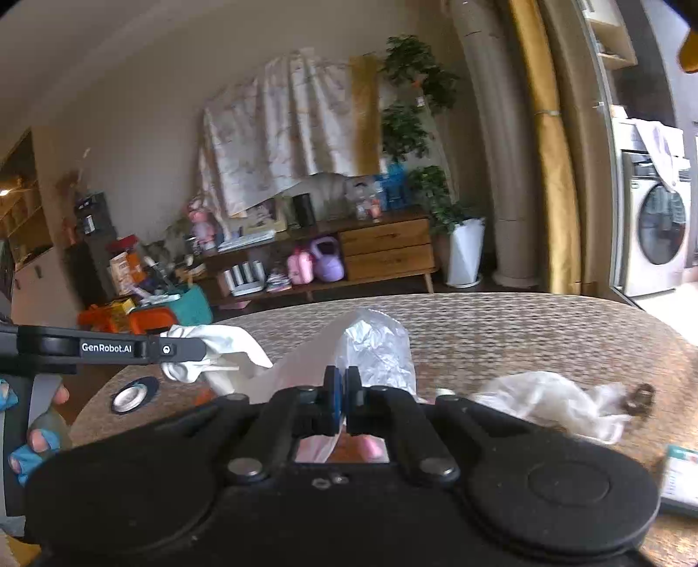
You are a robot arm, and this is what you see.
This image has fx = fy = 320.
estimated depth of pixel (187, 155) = 1.97 m
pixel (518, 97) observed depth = 1.24 m
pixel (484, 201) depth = 1.73 m
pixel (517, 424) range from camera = 0.07 m
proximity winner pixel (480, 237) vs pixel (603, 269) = pixel (603, 269)
